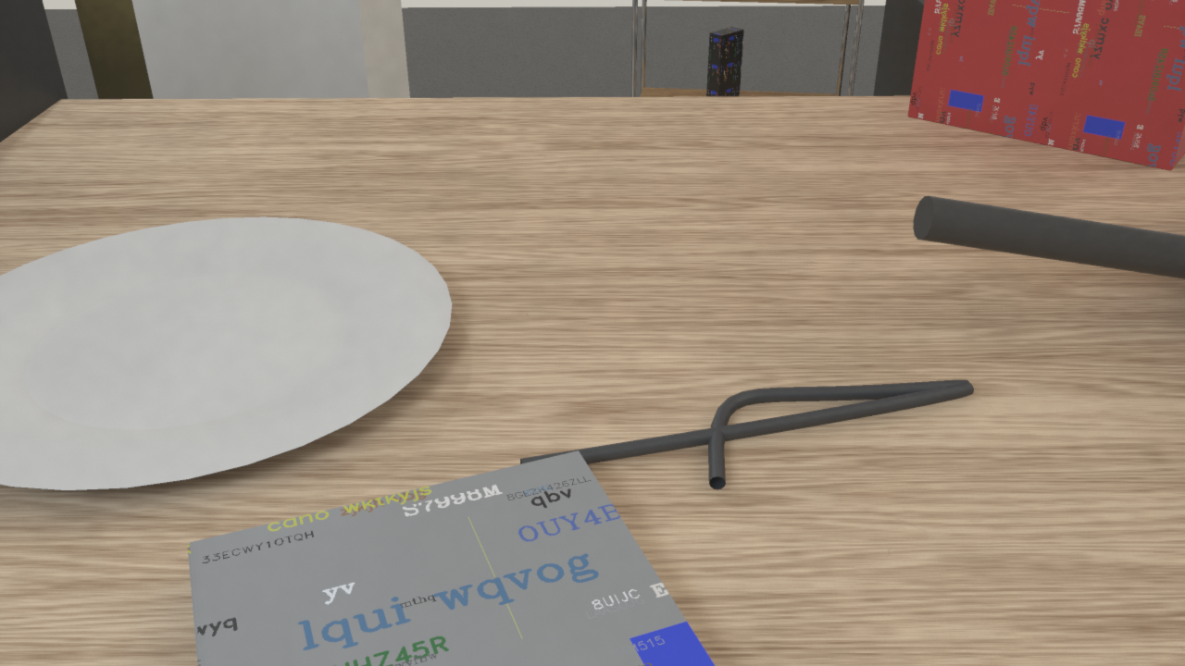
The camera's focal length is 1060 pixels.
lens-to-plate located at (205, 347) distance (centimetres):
53.2
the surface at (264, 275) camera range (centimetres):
60.1
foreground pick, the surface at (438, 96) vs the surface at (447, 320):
surface at (447, 320)
